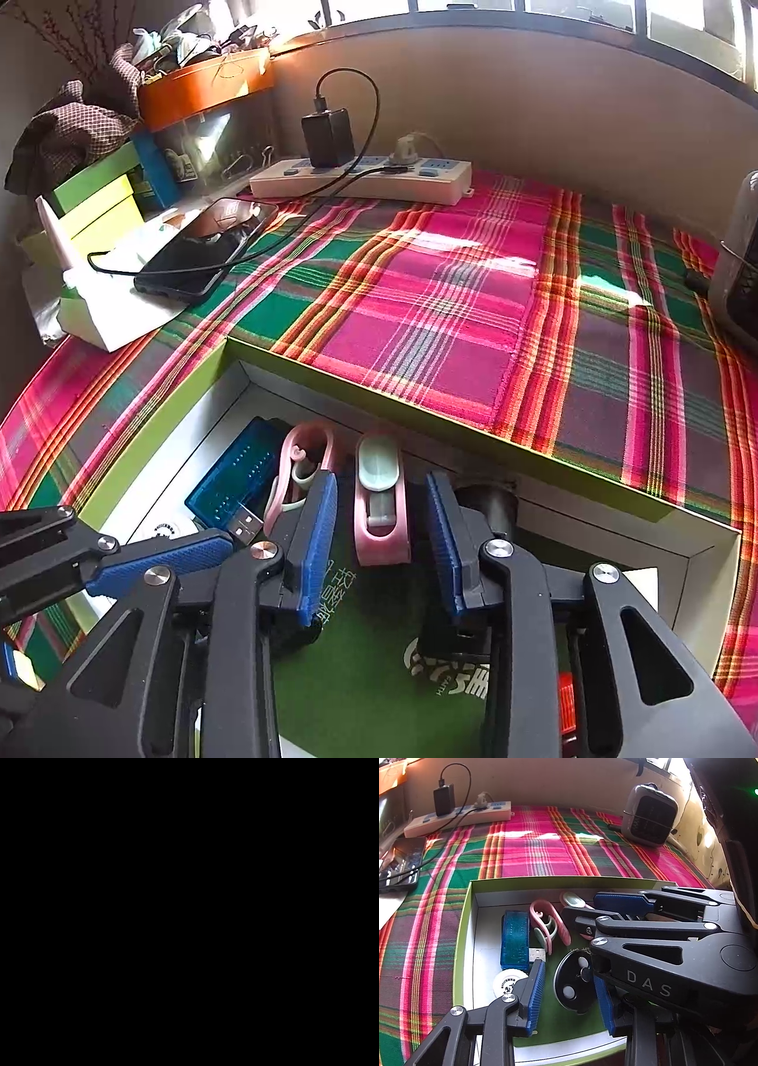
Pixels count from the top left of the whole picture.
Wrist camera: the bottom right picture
1. Give me the depth of the plaid cloth located at (x=534, y=853). Round it.
24 centimetres.
2. From this vantage point, how far off is the white cap located at (x=508, y=983)? Round it.
10 centimetres.
3. I want to know how far the blue USB stick located at (x=515, y=941) is from the camera. Round it.
13 centimetres.
4. How much is the distance from the plaid cloth located at (x=534, y=853) to the black disc located at (x=575, y=982)? Round it.
19 centimetres.
5. How far away from the viewer does the black charger located at (x=444, y=799) sit? Round it.
24 centimetres.
6. what depth is the small grey heater located at (x=649, y=814) at
Round it.
30 centimetres.
7. How far does the camera sit from the black disc located at (x=575, y=982)? Round it.
11 centimetres.
